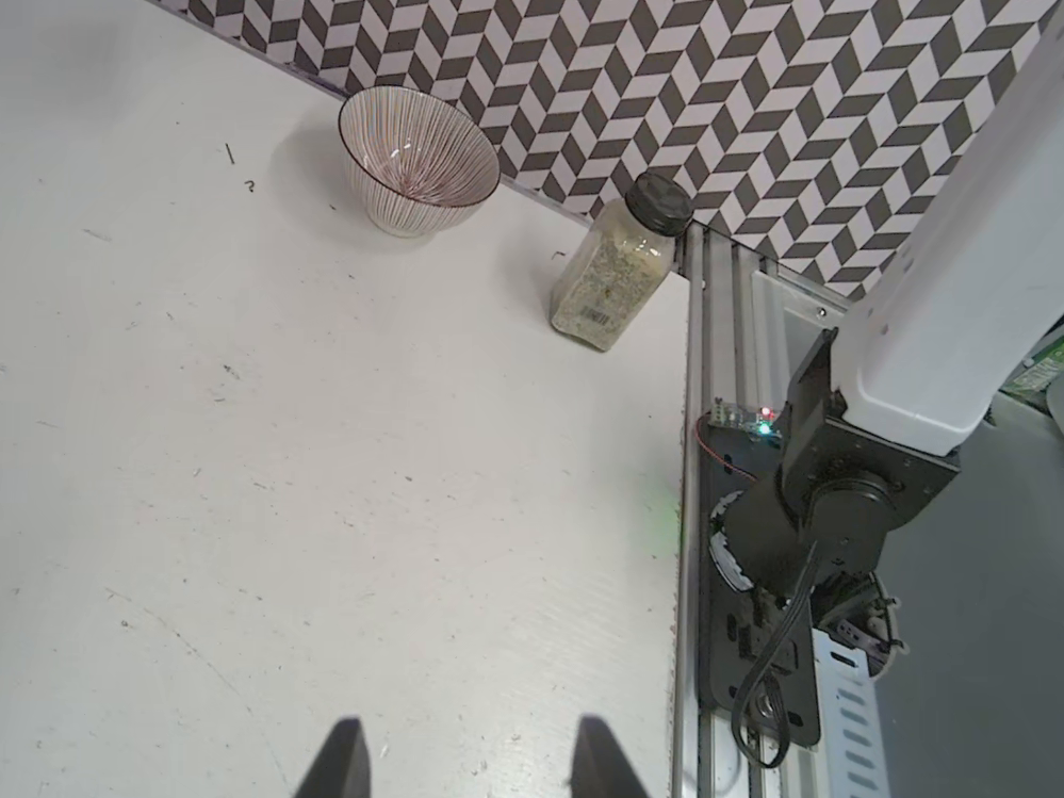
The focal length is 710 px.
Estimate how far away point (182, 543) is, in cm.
33.7
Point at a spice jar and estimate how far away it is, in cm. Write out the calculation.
Location: (620, 267)
Edge pixels: (585, 237), (660, 283)
Apparent size = sqrt((660 - 585)**2 + (283 - 237)**2) = 88 px
Physical size ~ 5.6 cm
Distance from the camera = focal length * physical size / apparent size = 710 * 5.6 / 88 = 45.2 cm
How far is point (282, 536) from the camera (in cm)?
35.7
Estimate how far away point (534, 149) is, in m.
0.665
